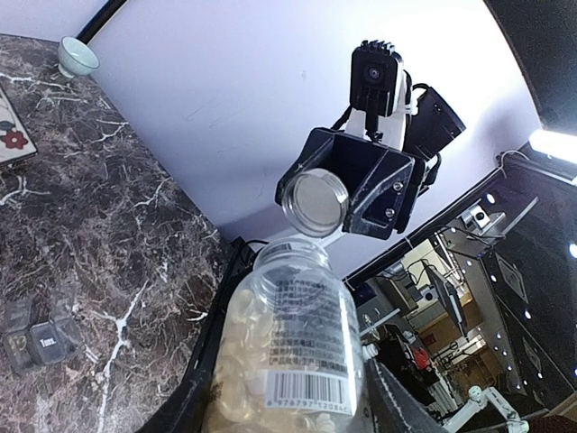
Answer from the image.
**Identify the one closer to the camera: the bottle at pixel (292, 334) or the lid at pixel (312, 191).**
The bottle.

**the depth at the spot at pixel (244, 149)?**
74.2cm.

**distance the bottle at pixel (292, 334) and the lid at pixel (312, 191)**
10.8cm.

**I'd like the distance from the camera to the spot at pixel (144, 384).**
31.0cm.

**Estimate depth: the spot at pixel (96, 391).**
25.0cm.

**the spot at pixel (44, 330) or the spot at pixel (113, 372) nearer to camera**
The spot at pixel (44, 330).

